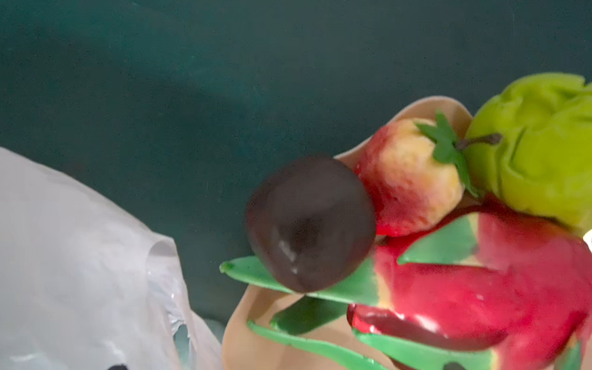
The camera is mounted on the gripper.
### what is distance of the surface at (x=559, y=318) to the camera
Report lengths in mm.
141mm

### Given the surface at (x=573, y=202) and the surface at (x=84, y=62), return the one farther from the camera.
the surface at (x=84, y=62)

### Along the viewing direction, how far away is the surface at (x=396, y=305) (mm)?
155mm

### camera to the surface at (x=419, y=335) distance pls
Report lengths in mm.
147mm

